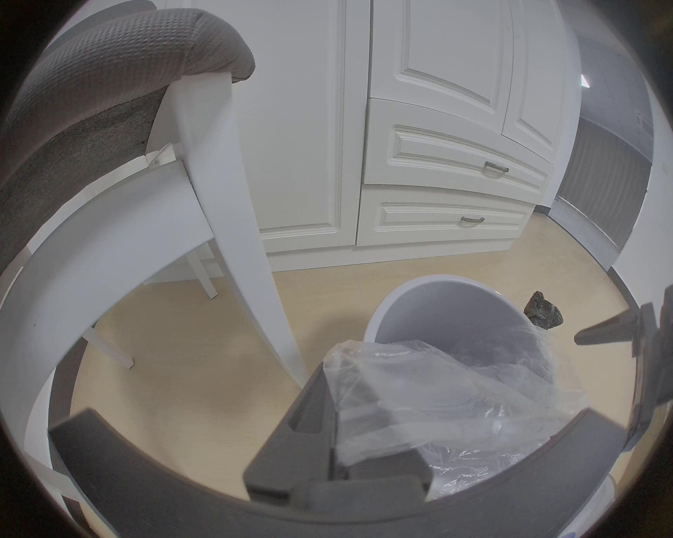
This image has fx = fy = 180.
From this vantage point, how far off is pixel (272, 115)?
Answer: Around 26.6 centimeters.
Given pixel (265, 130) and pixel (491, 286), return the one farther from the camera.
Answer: The more distant is pixel (491, 286).
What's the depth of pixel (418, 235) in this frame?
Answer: Depth: 52.2 centimeters.
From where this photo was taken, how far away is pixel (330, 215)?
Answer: 44.0 centimeters from the camera.
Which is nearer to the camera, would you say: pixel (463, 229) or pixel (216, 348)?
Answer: I'd say pixel (216, 348).
